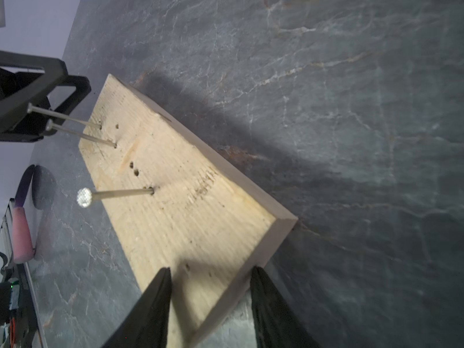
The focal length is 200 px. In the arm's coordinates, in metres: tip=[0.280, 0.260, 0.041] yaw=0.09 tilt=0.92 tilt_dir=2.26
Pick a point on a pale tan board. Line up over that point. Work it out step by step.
Pale tan board: at (210, 226)
Going straight down, the gripper lands at: (210, 280)
Offset right in the image ≈ 0.007 m
Offset up in the image ≈ 0.023 m
Image right, in the arm's axes = (cos(yaw), sin(yaw)) = (cos(0.09), sin(0.09)) = (0.996, 0.090)
Image up, in the arm's axes = (-sin(yaw), cos(yaw)) = (-0.090, 0.996)
Move = offset right · image right + offset up · image up = 0.007 · (0.996, 0.090) + 0.023 · (-0.090, 0.996) = (0.005, 0.024) m
Goal = tip + move = (0.280, 0.260) + (0.005, 0.024) = (0.285, 0.284) m
Length of the move = √(0.005² + 0.024²) = 0.025 m
Lined up before the move (within 0.02 m)? 0.025 ≥ 0.02, so no
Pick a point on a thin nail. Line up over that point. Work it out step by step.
Thin nail: at (32, 109)
Going straight down, the gripper lands at: (210, 280)
Offset right in the image ≈ -0.140 m
Offset up in the image ≈ 0.108 m
Image right, in the arm's axes = (cos(yaw), sin(yaw)) = (cos(0.09), sin(0.09)) = (0.996, 0.090)
Image up, in the arm's axes = (-sin(yaw), cos(yaw)) = (-0.090, 0.996)
Move = offset right · image right + offset up · image up = -0.140 · (0.996, 0.090) + 0.108 · (-0.090, 0.996) = (-0.149, 0.095) m
Goal = tip + move = (0.280, 0.260) + (-0.149, 0.095) = (0.131, 0.355) m
Length of the move = √((-0.149)² + 0.095²) = 0.177 m
Lined up before the move (within 0.02 m)? 0.177 ≥ 0.02, so no
